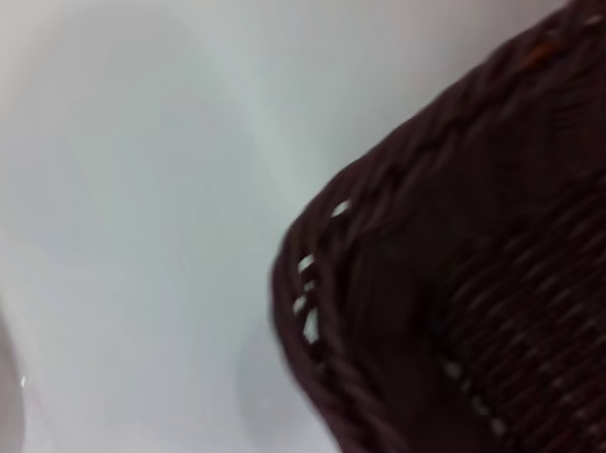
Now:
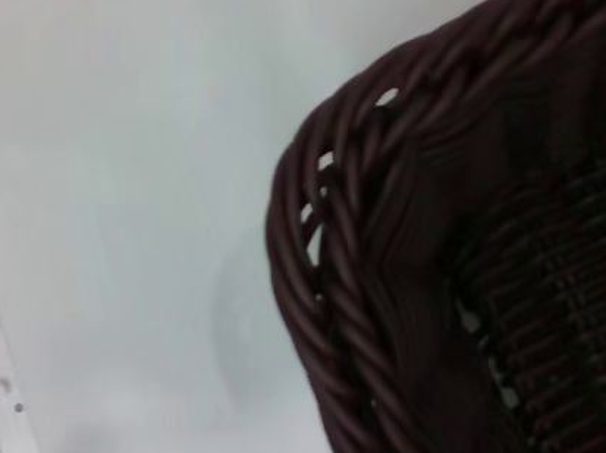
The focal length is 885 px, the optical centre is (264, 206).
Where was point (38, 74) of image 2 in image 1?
[52, 188]
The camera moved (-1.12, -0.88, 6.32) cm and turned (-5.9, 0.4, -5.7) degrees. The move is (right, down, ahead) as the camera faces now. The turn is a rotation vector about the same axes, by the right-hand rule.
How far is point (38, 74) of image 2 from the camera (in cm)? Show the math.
Match in image 1: (52, 188)
Lens distortion: small
With the camera's turn undone = (52, 188) rotated by (5.9, -0.4, 5.7) degrees = (51, 75)
Parallax in x = 51 - 38 = 13 px
Pixels from centre = 51 - 264 = -213 px
Depth = (focal length × move right - pixels from centre × move ahead) / parallax = (885 × (-1.12) - (-213) × 6.32) / 13 = (-991.2 - (-1346.16)) / 13 = 354.96 / 13 = 27.3 cm
